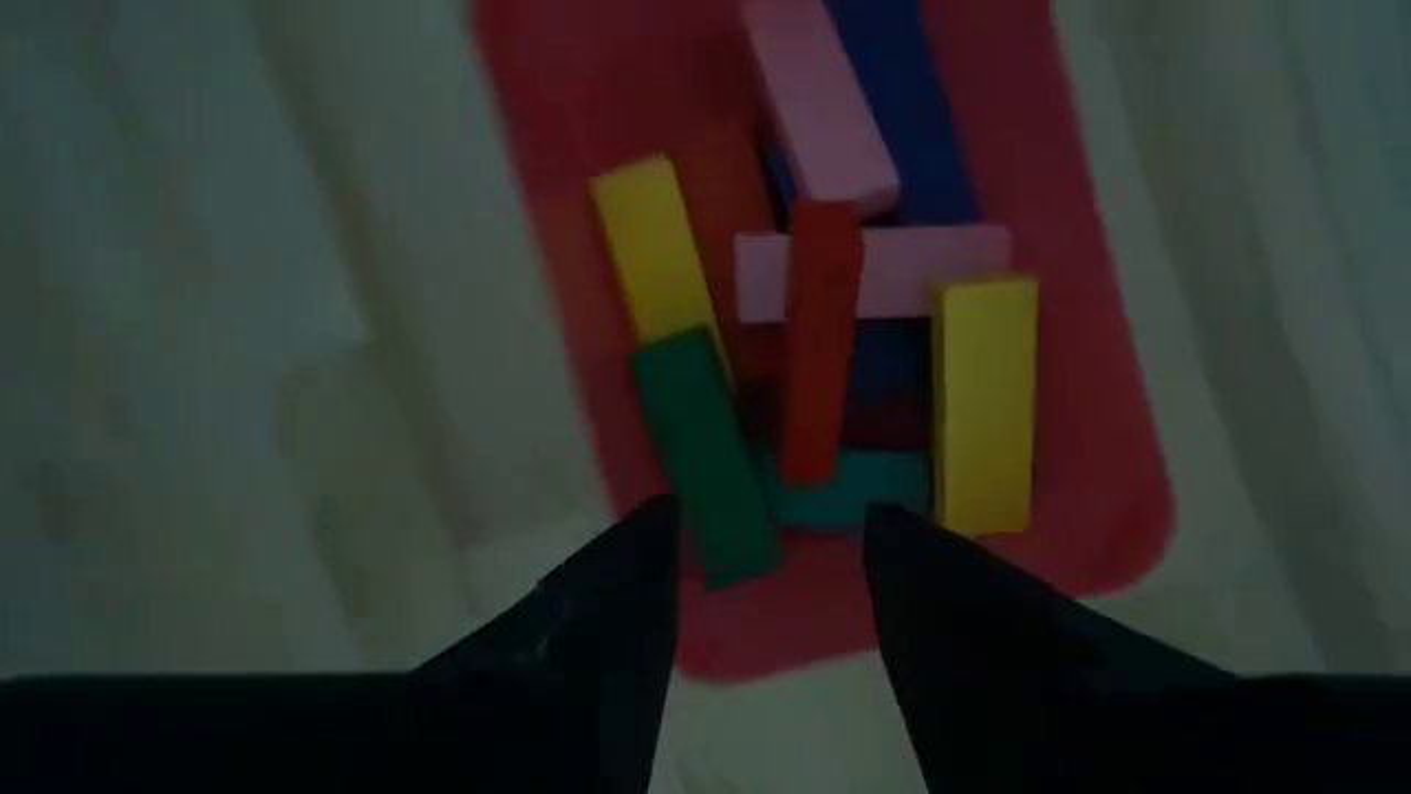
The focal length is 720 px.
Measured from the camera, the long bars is 18 cm away.
